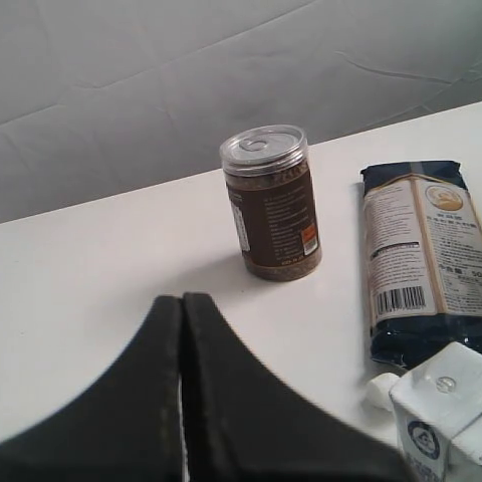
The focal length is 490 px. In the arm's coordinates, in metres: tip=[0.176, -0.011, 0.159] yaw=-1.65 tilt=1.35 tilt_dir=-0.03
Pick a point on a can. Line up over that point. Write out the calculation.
Can: pixel (272, 201)
Where the gripper would land: below the picture
Gap right in the picture ≈ 0.045 m
Gap up in the picture ≈ 0.241 m
Picture right, in the arm's axes = (cos(yaw), sin(yaw)) = (cos(-1.65), sin(-1.65)) = (-0.079, -0.997)
Picture up, in the arm's axes = (-sin(yaw), cos(yaw)) = (0.997, -0.079)
Move = gap right * picture right + gap up * picture up = 0.045 * (-0.079, -0.997) + 0.241 * (0.997, -0.079) = (0.237, -0.064) m
Goal = tip + move = (0.176, -0.011) + (0.237, -0.064) = (0.413, -0.075) m
Distance to move = sqrt(0.237^2 + (-0.064)^2) = 0.245 m
Already lined up (within 0.02 m)? 0.245 >= 0.02, so no
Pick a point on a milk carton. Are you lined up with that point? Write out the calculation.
Milk carton: pixel (451, 403)
Where the gripper would land: below the picture
Gap right in the picture ≈ 0.089 m
Gap up in the picture ≈ 0.050 m
Picture right, in the arm's axes = (cos(yaw), sin(yaw)) = (cos(-1.65), sin(-1.65)) = (-0.079, -0.997)
Picture up, in the arm's axes = (-sin(yaw), cos(yaw)) = (0.997, -0.079)
Move = gap right * picture right + gap up * picture up = 0.089 * (-0.079, -0.997) + 0.050 * (0.997, -0.079) = (0.043, -0.093) m
Goal = tip + move = (0.176, -0.011) + (0.043, -0.093) = (0.219, -0.104) m
Distance to move = sqrt(0.043^2 + (-0.093)^2) = 0.102 m
Lined up (within 0.02 m)? 0.102 >= 0.02, so no
